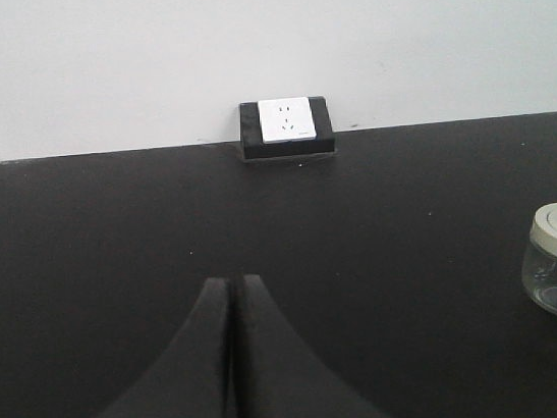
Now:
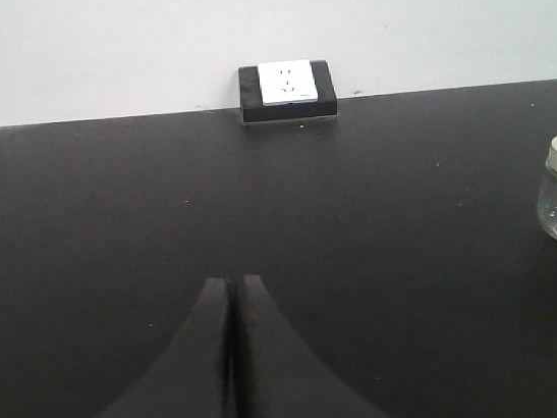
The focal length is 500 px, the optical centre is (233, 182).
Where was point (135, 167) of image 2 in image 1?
[140, 210]
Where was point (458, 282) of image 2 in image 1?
[445, 349]
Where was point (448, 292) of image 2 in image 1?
[436, 359]
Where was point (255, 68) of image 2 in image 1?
[255, 104]
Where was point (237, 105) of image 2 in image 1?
[238, 139]
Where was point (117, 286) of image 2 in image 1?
[125, 348]
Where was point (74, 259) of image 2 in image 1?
[84, 316]
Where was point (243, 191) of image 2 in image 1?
[244, 240]
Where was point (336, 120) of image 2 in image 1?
[333, 158]
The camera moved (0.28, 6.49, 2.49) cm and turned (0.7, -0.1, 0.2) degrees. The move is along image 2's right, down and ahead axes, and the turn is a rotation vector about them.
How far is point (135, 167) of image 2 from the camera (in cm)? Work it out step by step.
In image 1: (140, 210)
Lens distortion: small
With the camera's turn undone = (140, 210) rotated by (-0.7, 0.1, -0.2) degrees = (141, 216)
Disparity in y = 216 - 167 = 49 px
Pixels from centre = 216 - 182 = 34 px
Depth = (focal length * move down - pixels from centre * move ahead) / disparity = (500 * 6.49 - 34 * 2.49) / 49 = (3245 - 84.66) / 49 = 3160.34 / 49 = 64.5 cm
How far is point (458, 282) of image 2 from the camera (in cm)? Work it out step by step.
In image 1: (445, 349)
Lens distortion: small
With the camera's turn undone = (445, 349) rotated by (-0.7, 0.1, -0.2) degrees = (448, 355)
Disparity in y = 355 - 282 = 73 px
Pixels from centre = 355 - 182 = 173 px
Depth = (focal length * move down - pixels from centre * move ahead) / disparity = (500 * 6.49 - 173 * 2.49) / 73 = (3245 - 430.77) / 73 = 2814.23 / 73 = 38.6 cm
